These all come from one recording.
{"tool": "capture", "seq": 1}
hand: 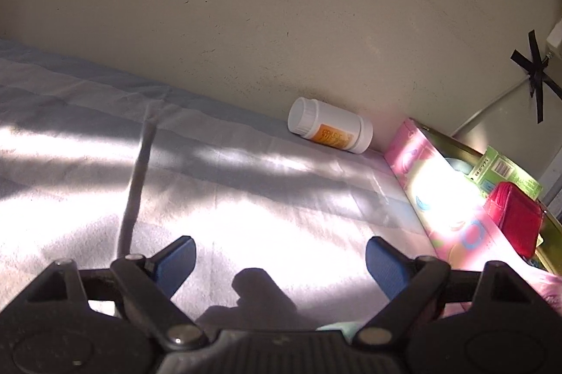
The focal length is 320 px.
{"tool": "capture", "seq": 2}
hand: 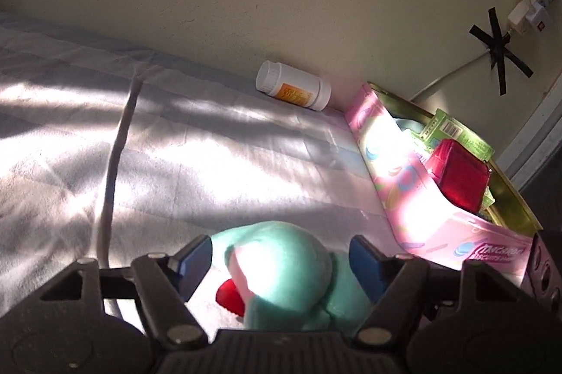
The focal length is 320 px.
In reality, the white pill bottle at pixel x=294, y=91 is 4.9 cm wide.
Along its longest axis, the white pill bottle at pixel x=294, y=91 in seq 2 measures 11.1 cm.
